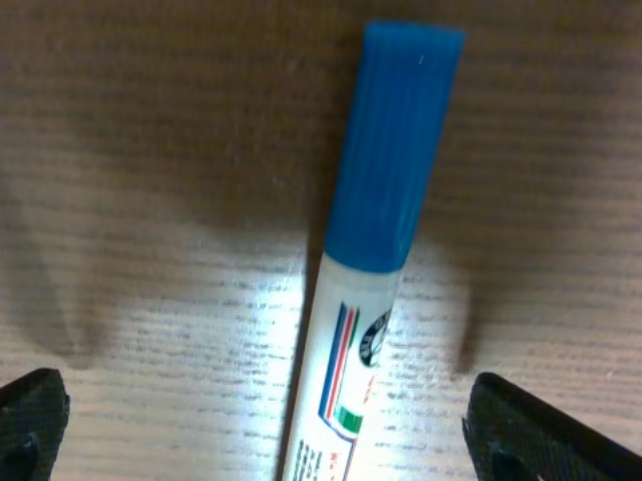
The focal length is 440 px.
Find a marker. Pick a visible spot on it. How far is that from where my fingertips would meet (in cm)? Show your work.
Where the fingertips would meet: pixel (258, 394), depth ≈ 9.5 cm
Marker: pixel (409, 58), depth ≈ 6.4 cm
Ahead = object depth - fingertip depth = 6.4 - 9.5 = -3.1 cm
Right of the fingertips ≈ 2.3 cm
Down from the fingertips ≈ -6.1 cm
Distance = sqrt(ahead^2 + right^2 + down^2) = sqrt((-3.1)^2 + 2.3^2 + (-6.1)^2) = 7.2 cm
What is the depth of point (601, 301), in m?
0.093
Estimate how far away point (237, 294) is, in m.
0.095
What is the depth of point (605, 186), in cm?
8.2
